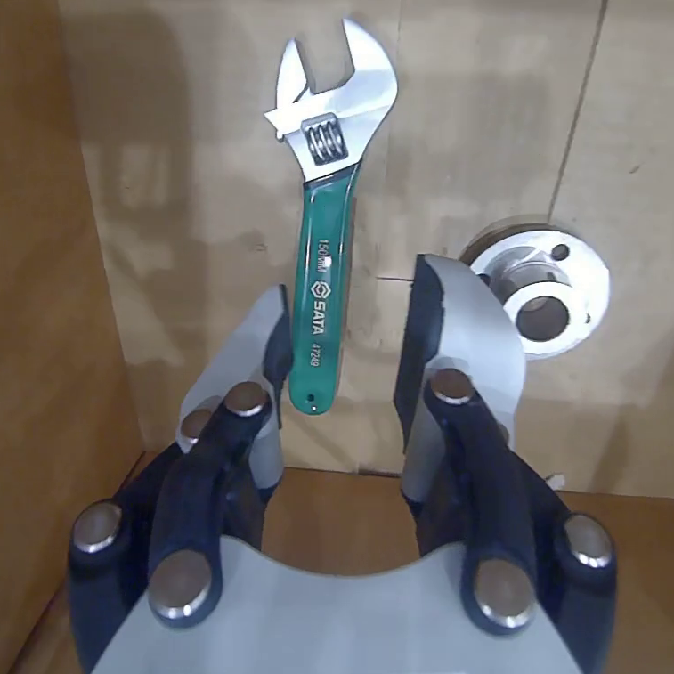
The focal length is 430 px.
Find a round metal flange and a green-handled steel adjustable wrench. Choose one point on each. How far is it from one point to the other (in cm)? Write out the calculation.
Round metal flange: pixel (548, 280), depth ≈ 14.5 cm
Green-handled steel adjustable wrench: pixel (329, 129), depth ≈ 13.9 cm
Difference in the image plane ≈ 8.9 cm
Depth difference = 14.5 − 13.9 = 0.6 cm
Total distance = √(difference in the image plane² + depth difference²) = √(8.9² + 0.6²) = 8.9 cm
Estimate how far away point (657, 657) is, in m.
0.147
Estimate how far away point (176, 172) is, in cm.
15.7
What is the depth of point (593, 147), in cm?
14.1
